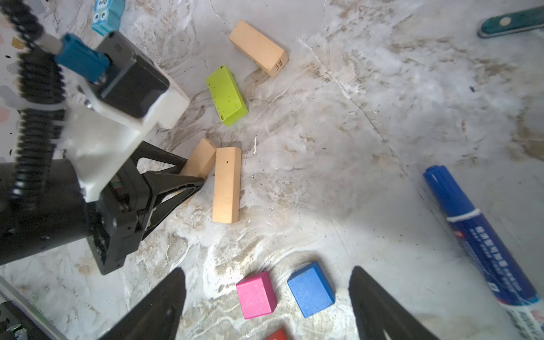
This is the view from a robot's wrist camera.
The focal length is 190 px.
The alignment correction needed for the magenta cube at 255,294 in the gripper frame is 1 cm to the left and 9 cm down.
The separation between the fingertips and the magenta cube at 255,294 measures 10 cm.
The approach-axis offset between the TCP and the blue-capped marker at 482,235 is 3 cm.
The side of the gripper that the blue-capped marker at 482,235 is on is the right.
